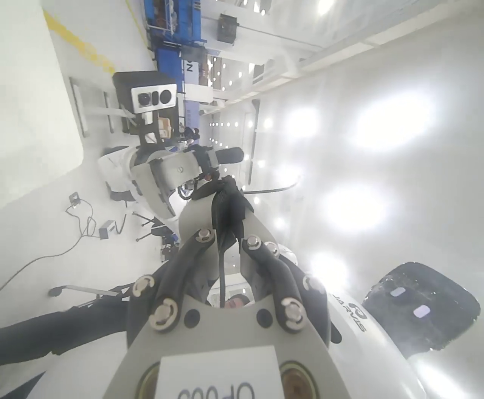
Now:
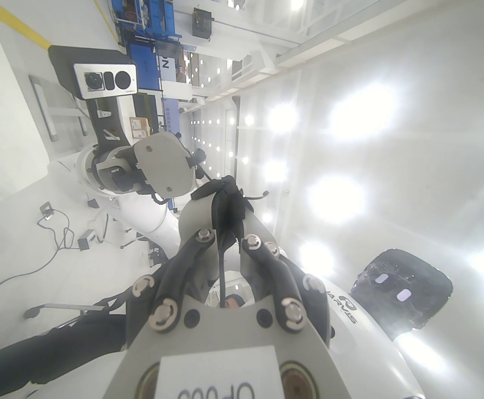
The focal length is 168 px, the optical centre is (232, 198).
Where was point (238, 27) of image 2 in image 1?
[263, 32]
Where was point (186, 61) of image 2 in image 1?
[210, 65]
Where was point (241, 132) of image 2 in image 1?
[259, 135]
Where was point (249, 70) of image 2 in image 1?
[271, 73]
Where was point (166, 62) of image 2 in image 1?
[190, 65]
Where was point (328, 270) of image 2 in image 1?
[341, 279]
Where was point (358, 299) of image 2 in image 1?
[370, 310]
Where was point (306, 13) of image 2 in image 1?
[333, 17]
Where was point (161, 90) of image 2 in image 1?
[183, 92]
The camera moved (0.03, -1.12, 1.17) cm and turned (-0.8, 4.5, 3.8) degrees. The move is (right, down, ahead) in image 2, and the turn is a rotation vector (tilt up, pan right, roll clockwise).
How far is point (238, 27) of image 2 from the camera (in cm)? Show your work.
In image 1: (263, 32)
Lens distortion: small
Corrected for the turn = (263, 32) rotated by (0.8, -4.5, -3.8) degrees = (239, 28)
Parallax in x = 239 - 238 = 1 px, too small to triangulate
Estimated depth ~ 449.0 cm
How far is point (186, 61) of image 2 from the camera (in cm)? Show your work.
In image 1: (210, 65)
Lens distortion: small
Corrected for the turn = (210, 65) rotated by (0.8, -4.5, -3.8) degrees = (187, 61)
Parallax in x = 187 - 186 = 1 px, too small to triangulate
Estimated depth ~ 541.5 cm
